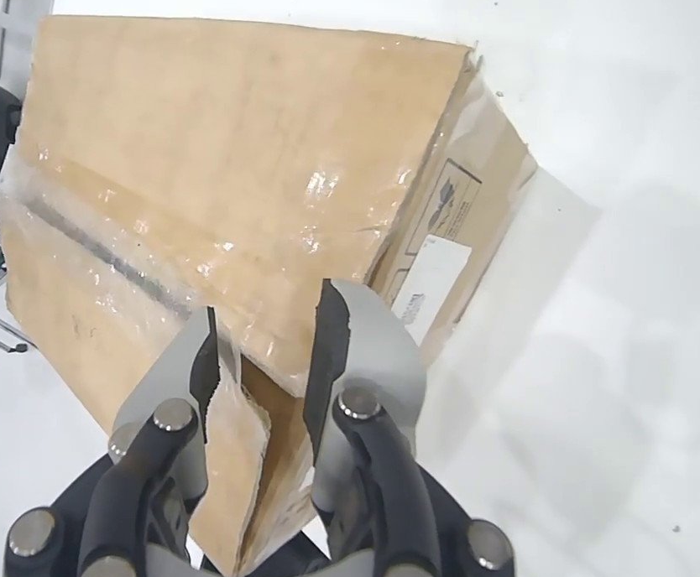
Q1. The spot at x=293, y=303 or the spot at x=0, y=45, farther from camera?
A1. the spot at x=0, y=45

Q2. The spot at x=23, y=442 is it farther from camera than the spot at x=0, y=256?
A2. yep

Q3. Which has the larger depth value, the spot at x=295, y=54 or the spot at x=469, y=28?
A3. the spot at x=469, y=28

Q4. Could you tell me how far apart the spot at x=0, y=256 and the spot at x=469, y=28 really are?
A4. 246.3 cm

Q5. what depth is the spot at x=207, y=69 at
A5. 16.1 cm

